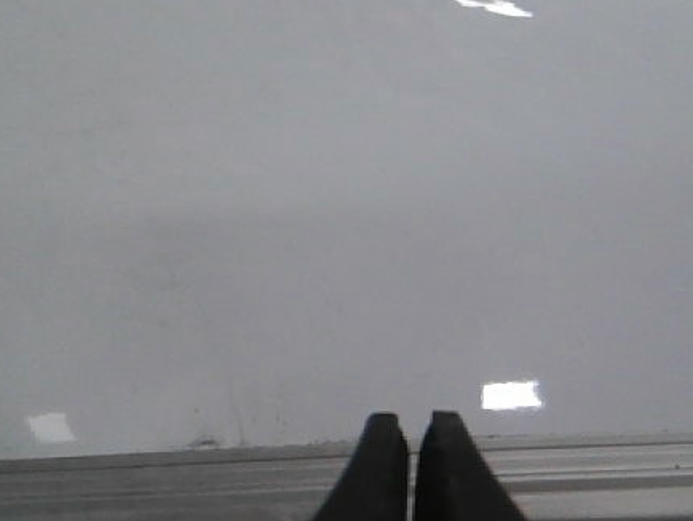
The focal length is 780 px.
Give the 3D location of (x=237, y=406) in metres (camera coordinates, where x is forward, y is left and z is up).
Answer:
(0.187, 0.025, -0.034)

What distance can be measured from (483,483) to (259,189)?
11.4 cm

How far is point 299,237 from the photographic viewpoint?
188mm

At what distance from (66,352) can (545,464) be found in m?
0.11

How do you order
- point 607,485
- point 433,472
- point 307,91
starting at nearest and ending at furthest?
point 433,472, point 607,485, point 307,91

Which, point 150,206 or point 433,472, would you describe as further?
point 150,206

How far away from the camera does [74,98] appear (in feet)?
0.65

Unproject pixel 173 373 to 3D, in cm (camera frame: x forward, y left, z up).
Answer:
(19.0, 4.0, -2.6)

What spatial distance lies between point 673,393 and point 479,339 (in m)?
0.04

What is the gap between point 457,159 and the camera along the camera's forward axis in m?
0.18

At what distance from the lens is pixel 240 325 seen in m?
0.19

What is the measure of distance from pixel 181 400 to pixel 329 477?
4.0cm

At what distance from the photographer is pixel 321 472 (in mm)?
180

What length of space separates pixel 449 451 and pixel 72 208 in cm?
13.0

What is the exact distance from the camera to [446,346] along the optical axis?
0.596ft

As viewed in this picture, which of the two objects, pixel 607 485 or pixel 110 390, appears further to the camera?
pixel 110 390

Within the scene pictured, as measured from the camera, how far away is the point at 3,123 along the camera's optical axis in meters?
0.20

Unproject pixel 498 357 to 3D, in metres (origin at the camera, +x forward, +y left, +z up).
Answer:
(0.180, -0.035, -0.022)

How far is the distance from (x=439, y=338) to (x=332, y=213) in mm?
39

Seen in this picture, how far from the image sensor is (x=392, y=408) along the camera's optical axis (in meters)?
0.18

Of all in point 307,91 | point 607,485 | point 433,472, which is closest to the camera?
point 433,472

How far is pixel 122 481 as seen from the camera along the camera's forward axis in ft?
0.60

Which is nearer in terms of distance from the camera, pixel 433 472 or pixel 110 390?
pixel 433 472
